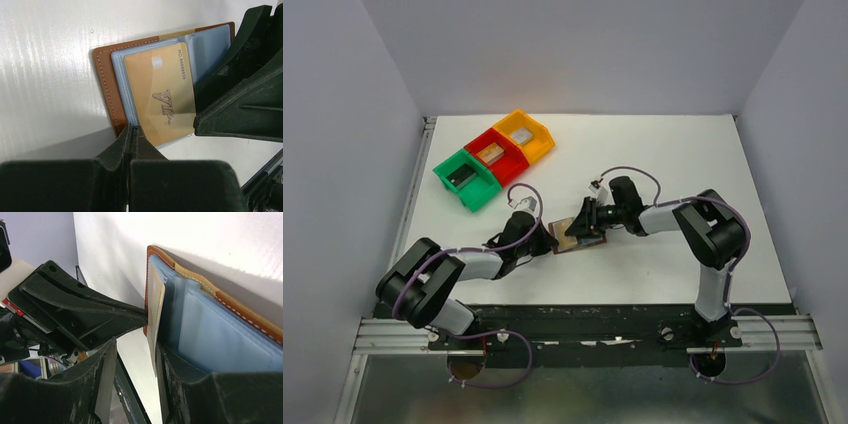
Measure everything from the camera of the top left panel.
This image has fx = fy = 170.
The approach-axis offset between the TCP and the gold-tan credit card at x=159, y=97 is 2.0 cm.
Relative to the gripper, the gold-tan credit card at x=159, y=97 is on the right.
